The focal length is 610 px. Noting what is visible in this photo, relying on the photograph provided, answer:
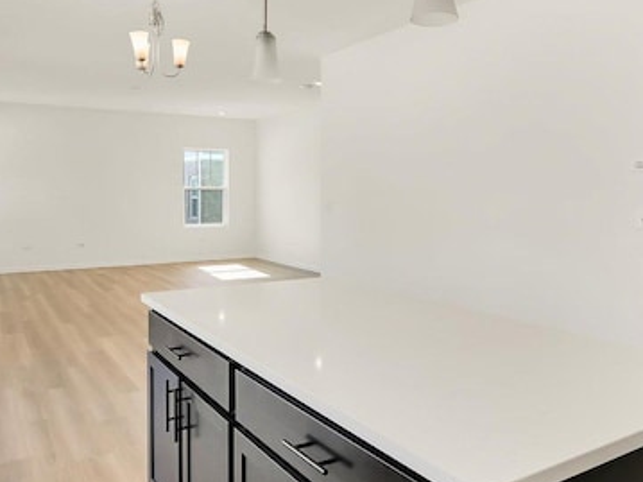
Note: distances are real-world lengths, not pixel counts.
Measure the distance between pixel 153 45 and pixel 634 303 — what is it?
4.48m

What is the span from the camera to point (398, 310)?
6.74 ft

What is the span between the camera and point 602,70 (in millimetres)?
3336

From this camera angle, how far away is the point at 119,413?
3.67 m

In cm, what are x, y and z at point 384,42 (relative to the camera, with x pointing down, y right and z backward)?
(-172, 54, -516)

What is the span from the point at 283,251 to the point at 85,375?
20.0 feet

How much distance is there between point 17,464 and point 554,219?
3116 mm

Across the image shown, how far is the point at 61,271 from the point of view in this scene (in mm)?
9700

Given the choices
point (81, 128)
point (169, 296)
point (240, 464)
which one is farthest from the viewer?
point (81, 128)

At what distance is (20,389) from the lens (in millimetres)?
4109

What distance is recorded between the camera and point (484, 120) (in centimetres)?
414

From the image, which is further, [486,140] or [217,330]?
[486,140]

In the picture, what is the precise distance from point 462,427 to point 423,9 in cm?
121

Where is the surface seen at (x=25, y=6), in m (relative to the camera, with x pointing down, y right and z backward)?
(-1.69, -2.11, -4.40)

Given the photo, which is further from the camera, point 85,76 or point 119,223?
point 119,223

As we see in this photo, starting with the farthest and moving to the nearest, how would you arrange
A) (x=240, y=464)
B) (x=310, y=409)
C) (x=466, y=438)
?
(x=240, y=464) → (x=310, y=409) → (x=466, y=438)

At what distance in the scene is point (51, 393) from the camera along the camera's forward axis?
4024 mm

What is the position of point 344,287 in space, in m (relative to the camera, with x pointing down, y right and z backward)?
(0.18, 0.10, -2.51)

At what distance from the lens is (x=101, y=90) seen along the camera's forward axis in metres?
8.10

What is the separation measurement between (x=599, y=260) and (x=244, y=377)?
2545 millimetres

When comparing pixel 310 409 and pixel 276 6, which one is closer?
pixel 310 409

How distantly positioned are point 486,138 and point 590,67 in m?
0.90

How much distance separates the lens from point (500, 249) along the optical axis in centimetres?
409
